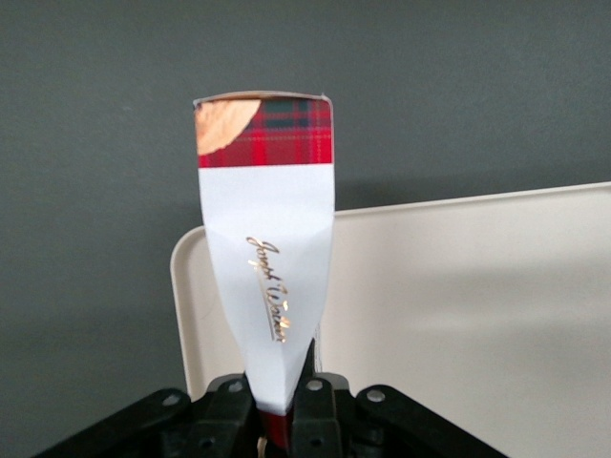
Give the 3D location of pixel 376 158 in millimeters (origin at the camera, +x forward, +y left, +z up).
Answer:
(299, -55, 61)

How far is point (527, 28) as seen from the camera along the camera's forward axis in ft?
0.939

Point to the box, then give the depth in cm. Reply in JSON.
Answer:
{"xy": [268, 248], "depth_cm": 10.5}

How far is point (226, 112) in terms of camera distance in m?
0.103

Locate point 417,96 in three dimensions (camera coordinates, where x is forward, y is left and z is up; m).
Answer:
(0.294, -0.087, 0.109)

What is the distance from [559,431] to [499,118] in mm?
268

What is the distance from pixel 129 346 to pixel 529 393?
0.344 metres

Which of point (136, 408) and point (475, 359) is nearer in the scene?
point (136, 408)

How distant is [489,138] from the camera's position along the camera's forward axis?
0.295 m

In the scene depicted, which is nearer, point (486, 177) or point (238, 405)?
point (238, 405)

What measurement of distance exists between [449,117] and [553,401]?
25.3 cm

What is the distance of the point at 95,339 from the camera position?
0.318m

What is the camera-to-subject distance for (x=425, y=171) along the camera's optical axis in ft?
0.982

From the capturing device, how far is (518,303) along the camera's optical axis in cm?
30.5

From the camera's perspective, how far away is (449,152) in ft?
0.976

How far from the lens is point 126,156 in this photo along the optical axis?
30.4cm

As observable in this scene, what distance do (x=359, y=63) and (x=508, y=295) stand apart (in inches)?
8.83
